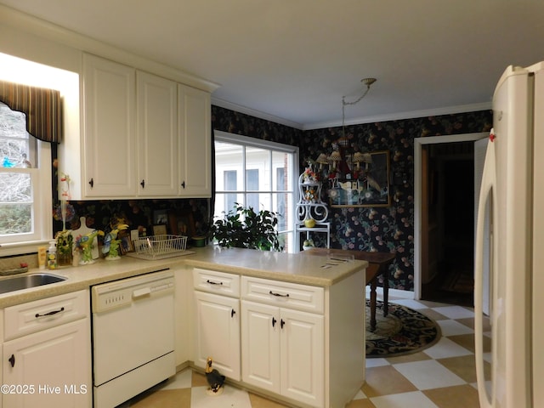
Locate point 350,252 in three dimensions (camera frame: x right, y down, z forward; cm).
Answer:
(88, 54, 392)

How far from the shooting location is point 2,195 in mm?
2391

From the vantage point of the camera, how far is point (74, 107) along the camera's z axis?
242cm

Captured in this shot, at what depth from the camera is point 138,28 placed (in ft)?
7.20

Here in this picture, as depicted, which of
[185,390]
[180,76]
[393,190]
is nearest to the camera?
[185,390]

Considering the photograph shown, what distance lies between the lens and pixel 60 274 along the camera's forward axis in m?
2.25

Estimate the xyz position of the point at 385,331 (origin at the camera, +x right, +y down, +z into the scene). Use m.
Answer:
(1.15, 1.29, 3.55)

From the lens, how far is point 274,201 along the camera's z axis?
503cm

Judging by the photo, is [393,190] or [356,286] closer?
[356,286]

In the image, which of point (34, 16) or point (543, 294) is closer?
point (543, 294)

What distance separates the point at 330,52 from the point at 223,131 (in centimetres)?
174

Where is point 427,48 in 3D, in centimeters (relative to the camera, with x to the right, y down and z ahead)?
(112, -112, 251)

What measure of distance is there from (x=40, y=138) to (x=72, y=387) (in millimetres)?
1644

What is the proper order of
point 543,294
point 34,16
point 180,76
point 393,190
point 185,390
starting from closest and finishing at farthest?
point 543,294
point 34,16
point 185,390
point 180,76
point 393,190

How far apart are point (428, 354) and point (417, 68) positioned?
96.6 inches

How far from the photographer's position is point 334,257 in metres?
2.79

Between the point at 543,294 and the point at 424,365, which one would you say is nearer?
the point at 543,294

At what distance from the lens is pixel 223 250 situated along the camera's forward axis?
3.15 metres

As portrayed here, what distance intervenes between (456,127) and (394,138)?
2.44 ft

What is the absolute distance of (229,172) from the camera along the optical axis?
4.16m

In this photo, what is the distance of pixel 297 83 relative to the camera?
3291 mm

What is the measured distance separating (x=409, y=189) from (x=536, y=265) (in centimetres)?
388

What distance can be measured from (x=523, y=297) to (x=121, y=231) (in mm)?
2756
